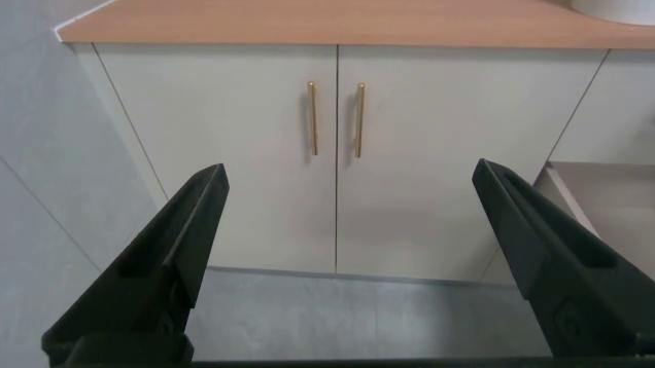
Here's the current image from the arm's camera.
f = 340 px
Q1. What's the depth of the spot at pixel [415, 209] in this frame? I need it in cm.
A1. Approximately 76.2 centimetres.

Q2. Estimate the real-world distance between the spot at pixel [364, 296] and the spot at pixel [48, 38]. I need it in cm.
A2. Approximately 93.2 centimetres.

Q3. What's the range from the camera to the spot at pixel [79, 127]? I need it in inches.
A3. Approximately 22.6 inches.

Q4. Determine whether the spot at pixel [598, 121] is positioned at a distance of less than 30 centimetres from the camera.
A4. No.

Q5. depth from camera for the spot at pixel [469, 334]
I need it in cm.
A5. Approximately 94.2 centimetres.

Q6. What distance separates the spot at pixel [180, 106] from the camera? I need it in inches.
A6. Approximately 24.0 inches.

